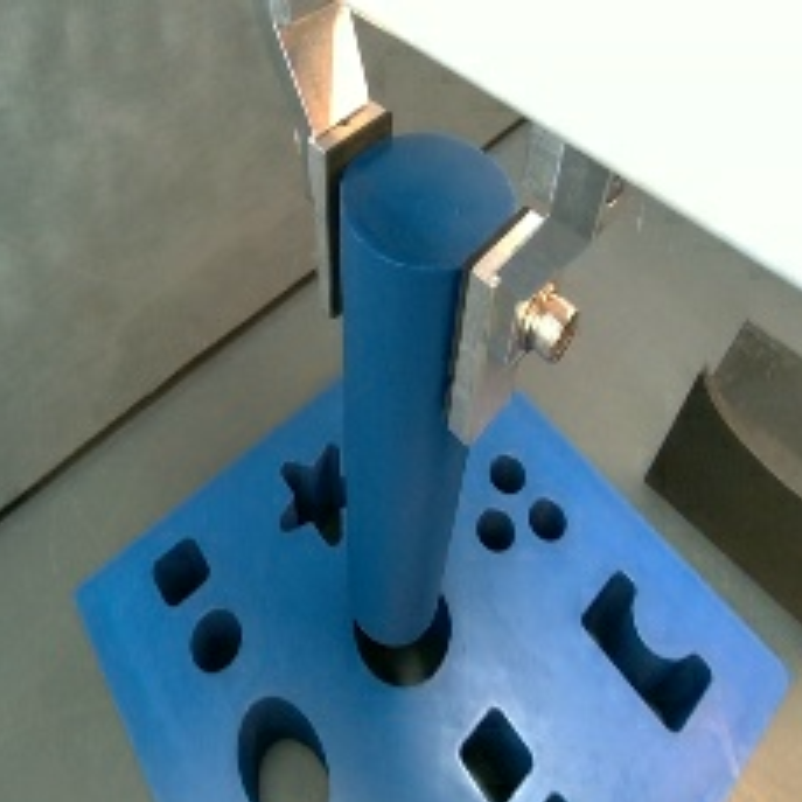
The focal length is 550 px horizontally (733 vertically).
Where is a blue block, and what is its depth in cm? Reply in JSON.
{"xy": [593, 709], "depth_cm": 22.4}
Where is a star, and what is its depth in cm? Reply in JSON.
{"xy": [316, 492], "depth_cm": 29.5}
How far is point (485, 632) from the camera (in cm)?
23.9
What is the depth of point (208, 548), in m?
0.258
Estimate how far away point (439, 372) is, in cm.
13.1
